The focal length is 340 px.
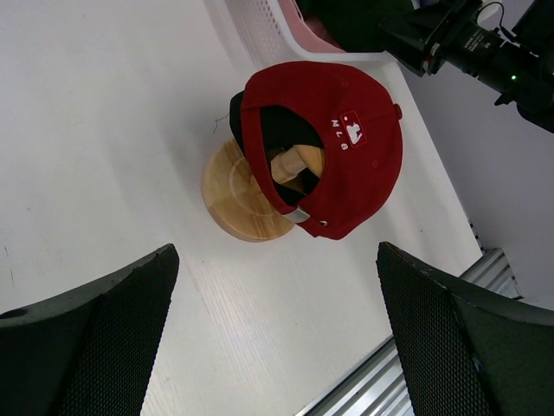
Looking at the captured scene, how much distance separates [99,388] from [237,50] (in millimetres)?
553

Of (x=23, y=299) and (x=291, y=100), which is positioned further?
(x=23, y=299)

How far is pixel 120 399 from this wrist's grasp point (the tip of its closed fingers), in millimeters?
78

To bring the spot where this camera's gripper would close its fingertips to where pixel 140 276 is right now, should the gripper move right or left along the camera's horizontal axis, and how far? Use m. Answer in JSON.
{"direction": "left", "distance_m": 0.044}

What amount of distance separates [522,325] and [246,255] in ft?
1.37

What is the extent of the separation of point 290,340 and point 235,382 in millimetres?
94

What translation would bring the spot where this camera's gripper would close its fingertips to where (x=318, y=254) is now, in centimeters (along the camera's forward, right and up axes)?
(37.9, 6.1, -5.0)

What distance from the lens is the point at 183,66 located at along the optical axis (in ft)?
1.60

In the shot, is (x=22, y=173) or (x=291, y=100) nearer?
(x=291, y=100)

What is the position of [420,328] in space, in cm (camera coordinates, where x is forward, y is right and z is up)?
(10.5, 4.4, -3.6)

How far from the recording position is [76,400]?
3.05 inches

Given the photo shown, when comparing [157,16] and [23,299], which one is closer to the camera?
[23,299]

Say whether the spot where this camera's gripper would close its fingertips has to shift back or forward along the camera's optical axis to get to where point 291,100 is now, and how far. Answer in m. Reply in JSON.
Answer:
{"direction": "forward", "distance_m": 0.136}

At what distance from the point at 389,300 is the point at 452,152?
801 mm

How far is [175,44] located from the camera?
0.49 meters

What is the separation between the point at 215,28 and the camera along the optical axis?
1.756ft

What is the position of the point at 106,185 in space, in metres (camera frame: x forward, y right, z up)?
(0.398, -0.205, 0.029)

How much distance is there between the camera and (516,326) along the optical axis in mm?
62

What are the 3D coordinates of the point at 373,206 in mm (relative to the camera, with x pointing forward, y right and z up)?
(334, 92, 4)

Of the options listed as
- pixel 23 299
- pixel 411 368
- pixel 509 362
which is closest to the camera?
pixel 509 362

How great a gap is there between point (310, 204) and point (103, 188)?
0.825ft

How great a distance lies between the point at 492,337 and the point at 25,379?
91 mm

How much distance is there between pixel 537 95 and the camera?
0.42 metres

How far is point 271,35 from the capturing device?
0.51m

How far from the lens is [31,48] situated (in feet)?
1.29

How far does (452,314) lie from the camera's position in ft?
0.28

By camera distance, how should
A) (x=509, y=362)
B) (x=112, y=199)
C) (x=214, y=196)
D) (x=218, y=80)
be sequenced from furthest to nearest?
(x=218, y=80)
(x=214, y=196)
(x=112, y=199)
(x=509, y=362)
